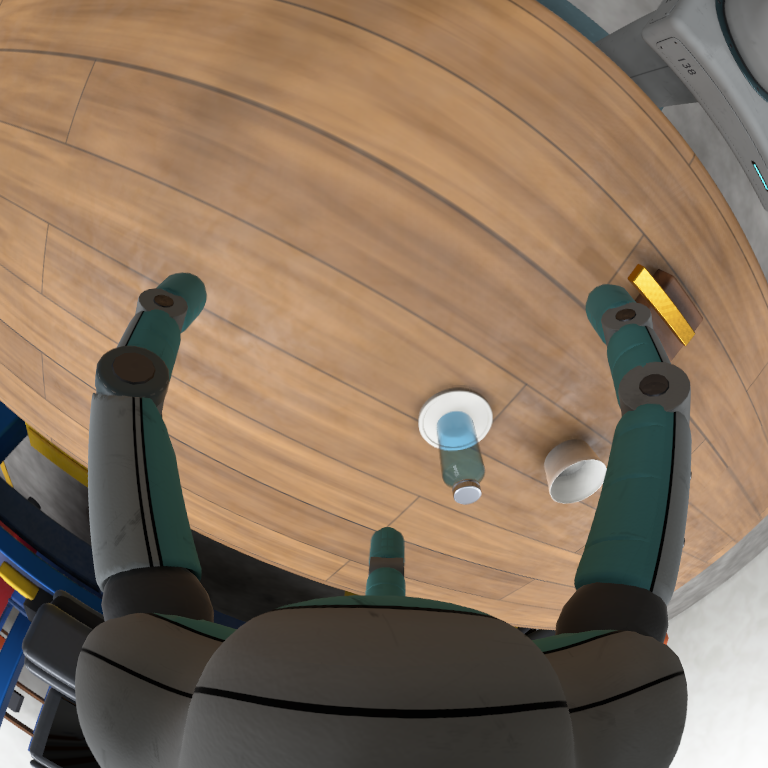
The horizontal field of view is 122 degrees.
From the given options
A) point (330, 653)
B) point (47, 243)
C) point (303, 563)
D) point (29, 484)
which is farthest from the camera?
point (29, 484)

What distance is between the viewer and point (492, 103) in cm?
28.6

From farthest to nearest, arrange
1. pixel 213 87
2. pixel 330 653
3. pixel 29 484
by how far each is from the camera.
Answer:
pixel 29 484
pixel 213 87
pixel 330 653

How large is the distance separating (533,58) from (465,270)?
270 millimetres

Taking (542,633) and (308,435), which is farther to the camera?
(542,633)

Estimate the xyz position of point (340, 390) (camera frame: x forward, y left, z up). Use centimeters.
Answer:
(47.9, 5.8, -0.9)

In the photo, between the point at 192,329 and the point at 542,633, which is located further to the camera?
the point at 542,633

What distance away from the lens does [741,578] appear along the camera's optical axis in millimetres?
2736

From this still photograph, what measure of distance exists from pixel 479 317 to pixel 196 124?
16.31 inches

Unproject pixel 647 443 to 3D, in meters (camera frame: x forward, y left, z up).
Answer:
(0.066, -0.060, -0.014)

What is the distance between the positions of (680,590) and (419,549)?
4.660 metres

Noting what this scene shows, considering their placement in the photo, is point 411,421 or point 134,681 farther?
point 411,421

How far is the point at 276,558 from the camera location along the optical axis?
723 mm

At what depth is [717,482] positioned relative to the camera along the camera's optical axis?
0.579m

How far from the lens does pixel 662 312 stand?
12.99 inches

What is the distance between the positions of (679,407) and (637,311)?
0.052 metres

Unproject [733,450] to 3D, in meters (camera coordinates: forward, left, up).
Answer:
(0.526, -0.785, -0.149)

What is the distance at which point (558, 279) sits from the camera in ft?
1.264

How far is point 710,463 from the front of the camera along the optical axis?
21.44 inches

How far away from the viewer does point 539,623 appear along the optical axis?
0.931m

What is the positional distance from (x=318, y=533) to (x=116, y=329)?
0.516 m

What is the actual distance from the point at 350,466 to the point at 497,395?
0.249 meters

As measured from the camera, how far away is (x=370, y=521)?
626 mm
